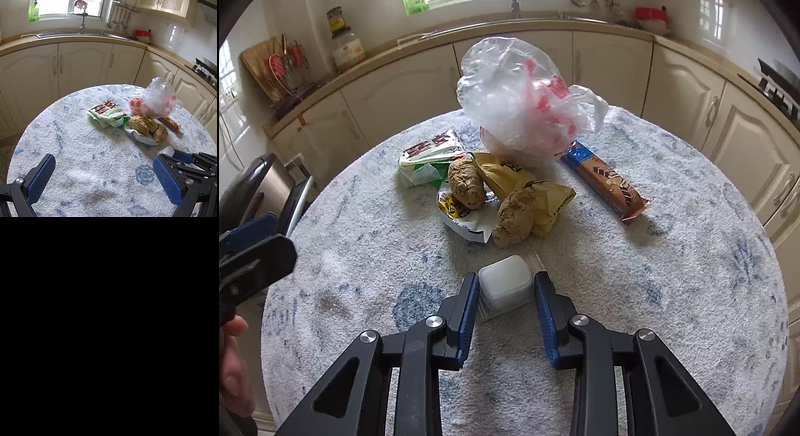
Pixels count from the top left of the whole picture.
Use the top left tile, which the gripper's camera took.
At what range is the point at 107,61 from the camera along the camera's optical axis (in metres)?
1.019

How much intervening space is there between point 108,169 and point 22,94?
0.868 metres

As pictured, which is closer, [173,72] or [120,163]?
[120,163]

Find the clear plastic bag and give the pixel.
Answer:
(158, 98)

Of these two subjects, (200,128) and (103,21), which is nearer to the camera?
(200,128)

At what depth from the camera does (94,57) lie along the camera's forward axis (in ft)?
3.033

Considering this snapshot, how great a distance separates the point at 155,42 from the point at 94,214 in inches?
76.85

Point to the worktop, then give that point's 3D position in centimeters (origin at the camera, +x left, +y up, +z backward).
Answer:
(84, 160), at (4.8, -10.4, -22.1)

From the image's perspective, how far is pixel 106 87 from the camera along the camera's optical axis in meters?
0.441

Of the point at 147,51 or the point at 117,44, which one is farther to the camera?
the point at 147,51

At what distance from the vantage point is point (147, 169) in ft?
0.756

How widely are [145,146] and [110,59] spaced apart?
0.918 m

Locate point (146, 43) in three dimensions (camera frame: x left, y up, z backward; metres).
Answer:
(-0.549, 0.976, -1.511)

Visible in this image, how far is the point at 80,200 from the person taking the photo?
0.158 m

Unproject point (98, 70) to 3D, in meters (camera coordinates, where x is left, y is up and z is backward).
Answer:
(0.090, 0.342, -1.037)

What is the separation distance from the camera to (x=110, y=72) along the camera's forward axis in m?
1.135

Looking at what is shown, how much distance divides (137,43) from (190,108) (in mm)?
812

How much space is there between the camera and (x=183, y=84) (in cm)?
93.0

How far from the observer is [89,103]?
35.7cm
